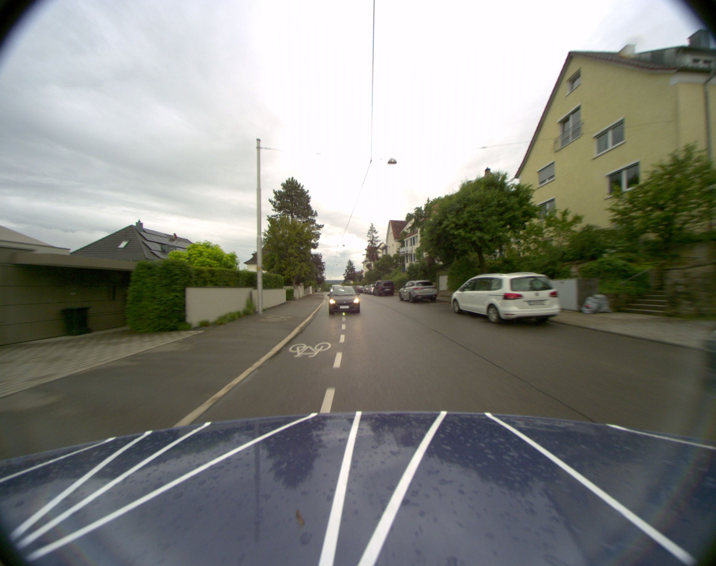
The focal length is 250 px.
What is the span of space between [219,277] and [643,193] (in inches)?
743

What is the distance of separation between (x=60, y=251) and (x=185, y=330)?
21653 mm

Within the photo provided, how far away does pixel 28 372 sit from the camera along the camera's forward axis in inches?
185

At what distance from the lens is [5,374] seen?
15.3 feet

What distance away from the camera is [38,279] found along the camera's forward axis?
7.50m

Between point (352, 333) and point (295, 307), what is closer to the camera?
point (352, 333)

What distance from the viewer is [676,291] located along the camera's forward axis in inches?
303

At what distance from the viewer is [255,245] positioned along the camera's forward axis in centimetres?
1205

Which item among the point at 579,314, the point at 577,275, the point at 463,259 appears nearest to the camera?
the point at 579,314

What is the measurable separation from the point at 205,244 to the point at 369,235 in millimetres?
48215

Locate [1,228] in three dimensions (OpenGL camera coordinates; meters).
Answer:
(-25.73, 4.14, -18.09)

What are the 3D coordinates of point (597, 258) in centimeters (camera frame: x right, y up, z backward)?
(1071, 123, -1133)

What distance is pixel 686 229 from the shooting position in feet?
33.8

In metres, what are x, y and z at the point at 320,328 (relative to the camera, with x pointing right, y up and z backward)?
(-1.47, -1.63, -9.59)

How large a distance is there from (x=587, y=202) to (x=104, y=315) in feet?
86.0

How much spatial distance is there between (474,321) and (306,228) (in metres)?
25.2

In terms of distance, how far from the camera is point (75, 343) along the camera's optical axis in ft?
24.3

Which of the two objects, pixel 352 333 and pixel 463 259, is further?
pixel 463 259

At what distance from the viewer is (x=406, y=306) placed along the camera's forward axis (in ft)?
51.2

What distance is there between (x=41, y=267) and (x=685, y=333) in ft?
55.4

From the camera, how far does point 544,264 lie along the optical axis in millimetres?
12623

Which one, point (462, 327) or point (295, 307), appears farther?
point (295, 307)

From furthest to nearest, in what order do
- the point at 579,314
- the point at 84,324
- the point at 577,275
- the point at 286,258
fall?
the point at 286,258 → the point at 577,275 → the point at 579,314 → the point at 84,324
